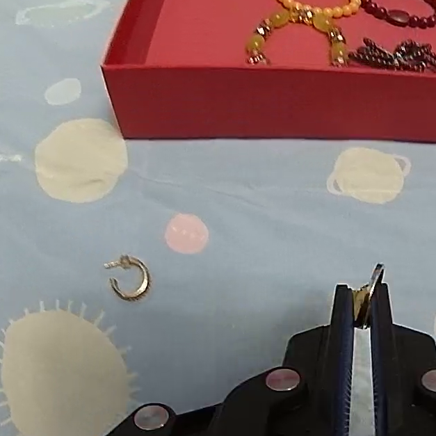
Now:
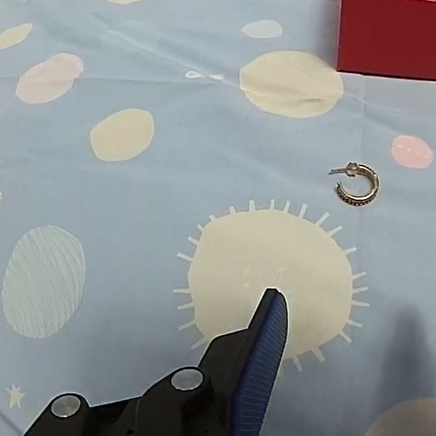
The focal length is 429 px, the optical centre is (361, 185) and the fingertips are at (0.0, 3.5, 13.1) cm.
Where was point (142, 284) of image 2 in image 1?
out of view
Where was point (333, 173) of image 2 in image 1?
[108, 267]
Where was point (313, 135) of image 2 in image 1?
[93, 223]
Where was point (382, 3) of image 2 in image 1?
[144, 76]
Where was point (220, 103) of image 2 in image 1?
[15, 191]
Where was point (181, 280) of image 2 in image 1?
out of view
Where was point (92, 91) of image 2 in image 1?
out of view
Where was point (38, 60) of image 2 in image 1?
out of view
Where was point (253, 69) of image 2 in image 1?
[46, 146]
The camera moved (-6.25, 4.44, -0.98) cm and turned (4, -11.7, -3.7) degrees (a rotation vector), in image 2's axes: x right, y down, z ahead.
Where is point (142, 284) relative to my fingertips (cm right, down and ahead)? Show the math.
In image 1: out of view, so can't triangulate
Depth by eye ≈ 14.1 cm
Right of the camera ≈ -8.1 cm
Down from the camera ≈ 3.7 cm
From the fingertips = (right, down, depth) − fingertips = (-8.1, 3.7, 14.1) − (0.0, 3.5, 13.1) = (-8.1, 0.2, 1.0) cm
Between the fingers? no
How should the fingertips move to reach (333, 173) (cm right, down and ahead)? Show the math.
In image 1: (108, 267)
Lens distortion: too large to triangulate
Depth by eye ≈ 18.0 cm
Right of the camera = (x − centre x) × depth ÷ focal length = (333 − 361) × 18.0 ÷ 429 = -1.2 cm
Down from the camera = (y − centre y) × depth ÷ focal length = (173 − 185) × 18.0 ÷ 429 = -0.5 cm
From the fingertips = (right, down, depth) − fingertips = (-1.2, -0.5, 18.0) − (0.0, 3.5, 13.1) = (-1.2, -4.0, 4.9) cm
Between the fingers? no
